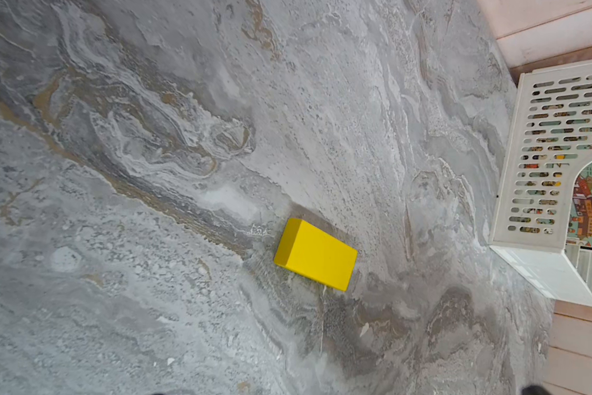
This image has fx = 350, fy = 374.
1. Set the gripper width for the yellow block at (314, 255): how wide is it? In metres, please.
about 0.030 meters
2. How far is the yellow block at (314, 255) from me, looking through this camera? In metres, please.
about 0.235 meters
